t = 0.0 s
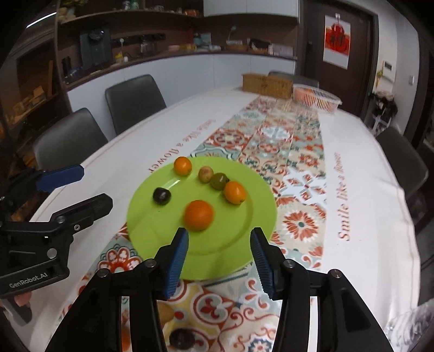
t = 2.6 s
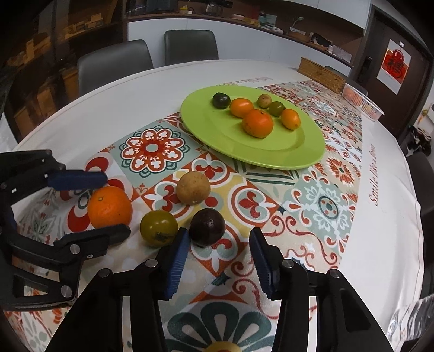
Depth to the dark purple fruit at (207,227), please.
11.5 cm
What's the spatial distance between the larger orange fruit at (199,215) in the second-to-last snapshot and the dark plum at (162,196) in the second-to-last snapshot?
7.5 cm
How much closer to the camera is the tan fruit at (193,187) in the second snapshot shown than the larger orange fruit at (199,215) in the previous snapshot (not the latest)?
7.3 cm
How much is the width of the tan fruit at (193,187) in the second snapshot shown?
2.9 cm
